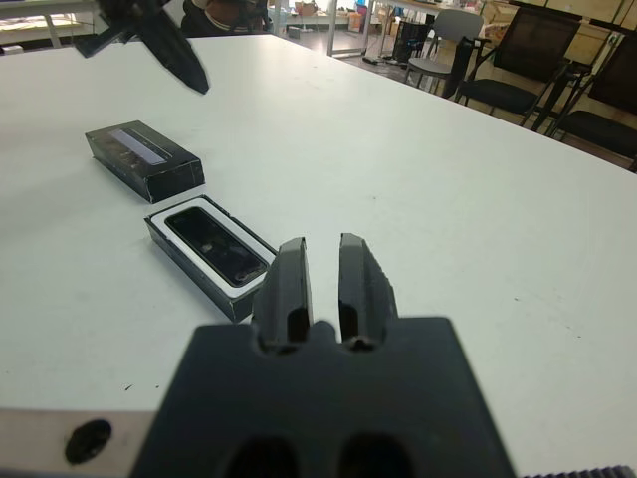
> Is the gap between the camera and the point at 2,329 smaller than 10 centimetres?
no
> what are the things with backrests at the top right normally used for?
they're chairs, used for sitting on.
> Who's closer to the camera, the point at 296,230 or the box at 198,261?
The box at 198,261 is closer.
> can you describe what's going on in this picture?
a gripper is reaching over a big white table, near an open dark box with a black phone-like device in a white insert. another dark box sits next to it, and part of a dark, blurry pointed object shows at the top left. chairs and some clutter are visible in the background.
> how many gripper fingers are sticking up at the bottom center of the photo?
two fingers
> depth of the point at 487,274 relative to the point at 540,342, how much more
Approximately 4.1 centimetres.
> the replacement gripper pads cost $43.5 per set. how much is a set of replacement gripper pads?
a set costs $43.5.
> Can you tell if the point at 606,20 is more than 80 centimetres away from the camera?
yes
